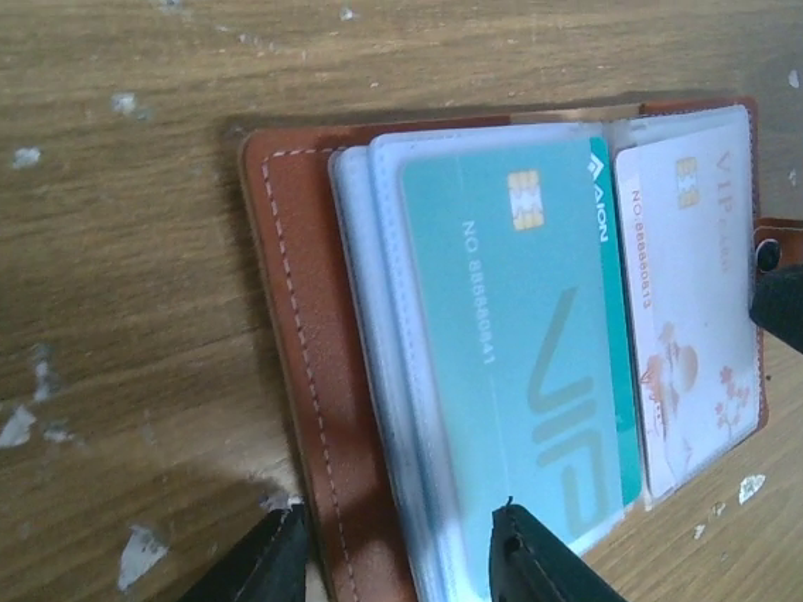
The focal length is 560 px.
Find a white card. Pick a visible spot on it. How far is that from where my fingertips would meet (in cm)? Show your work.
Where the fingertips would meet: pixel (396, 542), depth: about 9.5 cm
White card: pixel (684, 188), depth: about 13.3 cm
Forward = object depth - fingertip depth = 13.3 - 9.5 = 3.8 cm
Right of the fingertips: about 7.0 cm
Down from the fingertips: about -7.2 cm
Straight-line distance = sqrt(forward^2 + right^2 + down^2) = sqrt(3.8^2 + 7.0^2 + (-7.2)^2) = 10.7 cm
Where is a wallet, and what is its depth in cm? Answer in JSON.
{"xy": [286, 178], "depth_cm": 8.5}
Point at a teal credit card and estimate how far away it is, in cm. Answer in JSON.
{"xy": [512, 223], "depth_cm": 10.5}
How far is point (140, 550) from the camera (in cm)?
8.5
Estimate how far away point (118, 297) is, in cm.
8.0
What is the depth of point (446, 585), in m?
0.104
